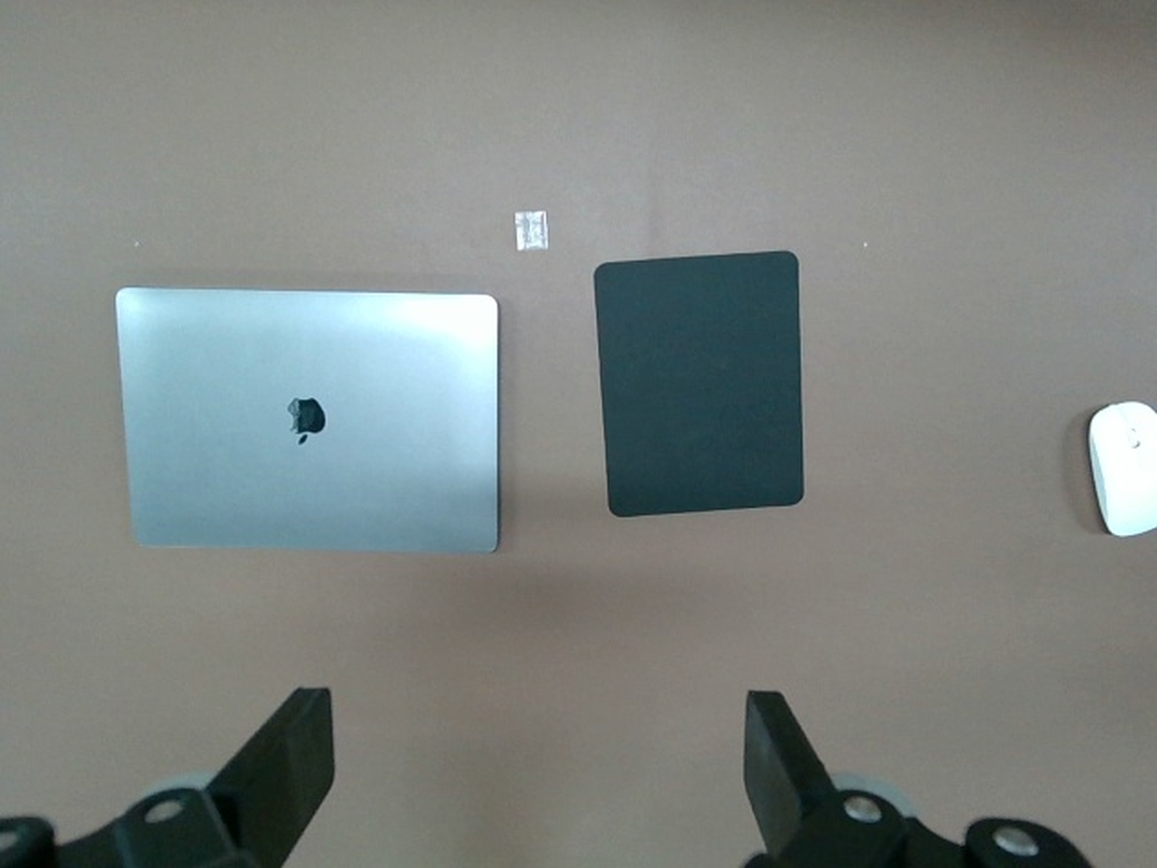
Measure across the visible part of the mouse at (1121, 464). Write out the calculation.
Physical size ≈ 11.1 cm
Edges: (1121, 404), (1121, 536)
Apparent size = 536 − 404 = 132 px
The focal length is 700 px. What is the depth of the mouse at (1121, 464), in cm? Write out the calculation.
Depth = focal length × physical size ÷ apparent size = 700 × 11.1 ÷ 132 = 58.9 cm
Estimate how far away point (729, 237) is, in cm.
55.4
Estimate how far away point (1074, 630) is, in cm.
60.3
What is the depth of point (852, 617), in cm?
60.1
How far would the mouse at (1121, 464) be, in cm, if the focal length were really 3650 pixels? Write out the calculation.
Depth = focal length × physical size ÷ apparent size = 3650 × 11.1 ÷ 132 = 306.9 cm
